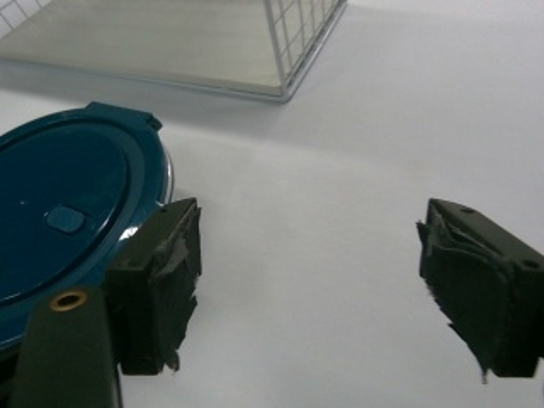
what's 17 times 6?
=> 17 times 6 is 102.
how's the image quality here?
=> It's a bit soft and grainy, but the main objects are clear enough to make out.
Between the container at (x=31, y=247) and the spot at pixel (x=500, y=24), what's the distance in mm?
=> 378 millimetres
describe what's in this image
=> A gripper's two worn black fingers are open over a white surface, with a blue-lidded round container on the left and part of a white wire basket at the top.
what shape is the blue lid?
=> round, with a tab at the edge
